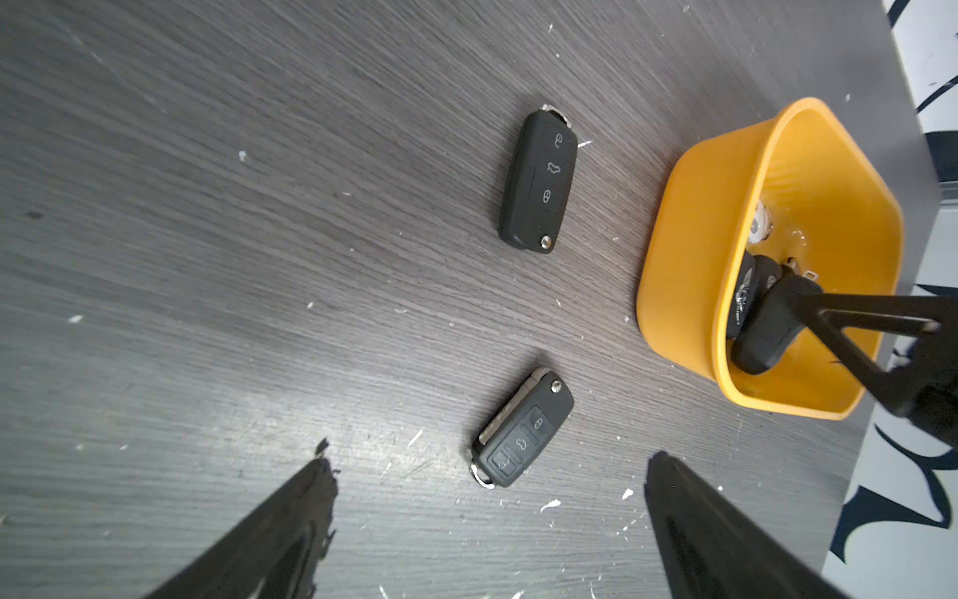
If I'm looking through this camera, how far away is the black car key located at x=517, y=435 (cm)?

17.9

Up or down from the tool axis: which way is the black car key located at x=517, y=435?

down

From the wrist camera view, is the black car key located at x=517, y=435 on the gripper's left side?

No

